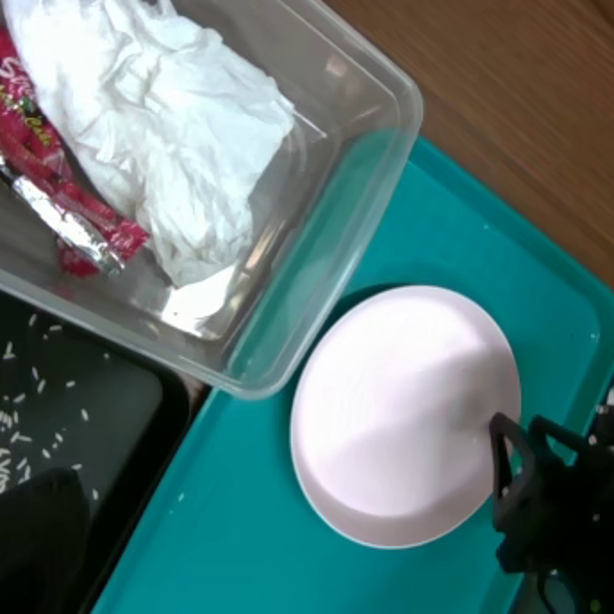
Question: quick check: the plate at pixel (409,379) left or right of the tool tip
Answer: Right, as far as I can tell.

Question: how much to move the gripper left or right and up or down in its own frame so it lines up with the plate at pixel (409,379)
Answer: You'd move 0.031 m to the right and 0.171 m down.

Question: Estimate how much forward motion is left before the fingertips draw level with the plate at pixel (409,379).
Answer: Approx. 0.284 m.

